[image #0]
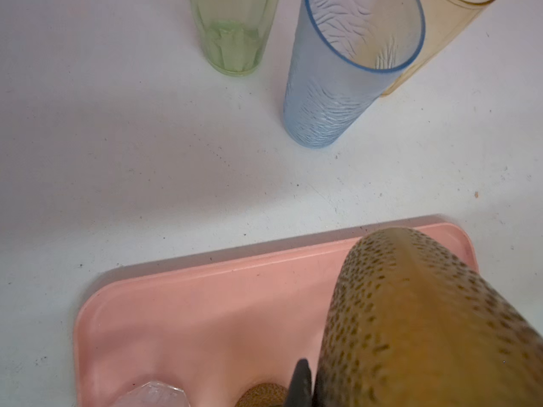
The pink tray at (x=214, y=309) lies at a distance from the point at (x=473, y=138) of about 0.357 metres.
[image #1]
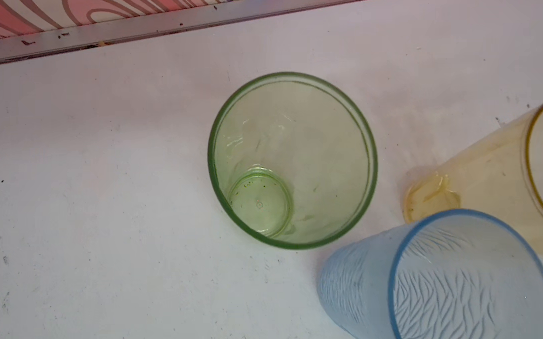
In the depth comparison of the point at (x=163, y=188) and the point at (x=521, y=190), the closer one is the point at (x=521, y=190).
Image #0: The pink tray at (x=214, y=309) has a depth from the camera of 0.261 metres.
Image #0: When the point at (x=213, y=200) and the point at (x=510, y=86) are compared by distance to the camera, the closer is the point at (x=213, y=200).
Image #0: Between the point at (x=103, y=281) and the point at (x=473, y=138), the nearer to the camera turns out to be the point at (x=103, y=281).
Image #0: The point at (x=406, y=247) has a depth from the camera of 0.095 metres.
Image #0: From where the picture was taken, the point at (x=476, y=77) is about 0.356 metres away.
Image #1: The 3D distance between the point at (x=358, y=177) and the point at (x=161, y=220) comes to 0.177 metres.
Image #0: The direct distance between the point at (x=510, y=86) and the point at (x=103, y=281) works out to 0.528 metres.
